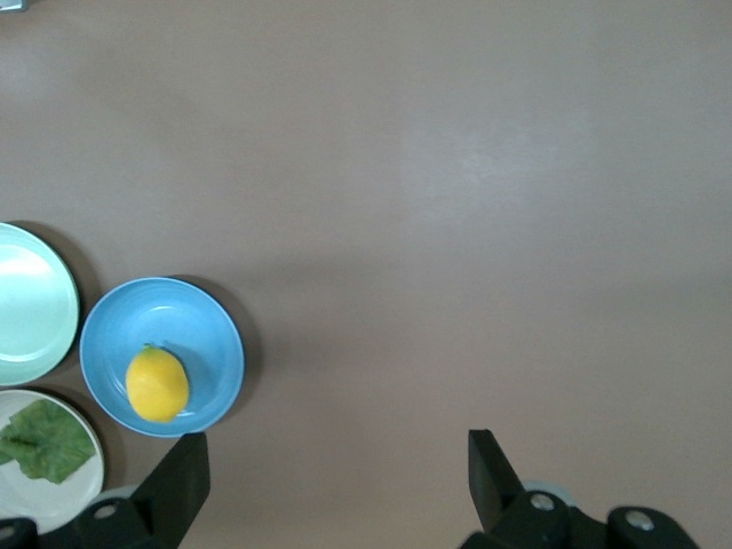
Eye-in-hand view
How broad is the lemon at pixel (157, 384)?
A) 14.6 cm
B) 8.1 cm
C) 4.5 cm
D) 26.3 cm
B
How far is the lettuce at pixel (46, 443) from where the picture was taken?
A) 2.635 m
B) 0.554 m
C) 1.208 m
B
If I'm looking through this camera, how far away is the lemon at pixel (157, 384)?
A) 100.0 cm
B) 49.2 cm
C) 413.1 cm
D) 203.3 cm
B
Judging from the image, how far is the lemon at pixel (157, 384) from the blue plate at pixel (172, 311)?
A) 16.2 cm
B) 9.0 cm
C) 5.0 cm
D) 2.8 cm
B
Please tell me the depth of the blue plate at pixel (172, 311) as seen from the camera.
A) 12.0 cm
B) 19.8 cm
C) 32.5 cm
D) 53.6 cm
D
